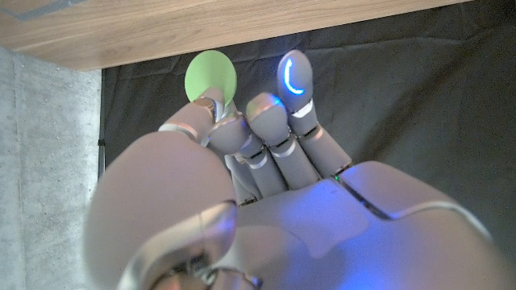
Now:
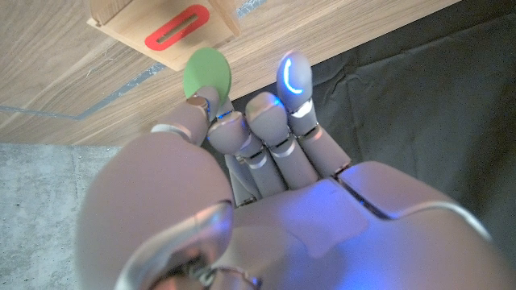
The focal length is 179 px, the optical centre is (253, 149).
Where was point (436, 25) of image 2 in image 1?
[370, 30]
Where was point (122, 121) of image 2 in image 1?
[75, 38]
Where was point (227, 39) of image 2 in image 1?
out of view
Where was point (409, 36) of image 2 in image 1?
[350, 34]
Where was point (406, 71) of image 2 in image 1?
[341, 63]
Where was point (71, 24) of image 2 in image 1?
out of view
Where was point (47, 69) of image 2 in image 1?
out of view
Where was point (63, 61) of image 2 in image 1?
out of view
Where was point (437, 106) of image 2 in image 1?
[354, 98]
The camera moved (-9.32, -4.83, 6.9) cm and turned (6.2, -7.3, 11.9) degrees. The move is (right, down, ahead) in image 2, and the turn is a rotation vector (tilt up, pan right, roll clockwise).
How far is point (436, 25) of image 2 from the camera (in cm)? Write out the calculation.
In image 1: (370, 30)
Lens distortion: small, but non-square pixels can throw off triangulation
Estimated depth ≈ 38.6 cm
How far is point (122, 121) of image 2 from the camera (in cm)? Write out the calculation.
In image 1: (75, 38)
Lens distortion: small, but non-square pixels can throw off triangulation
Estimated depth ≈ 49.4 cm
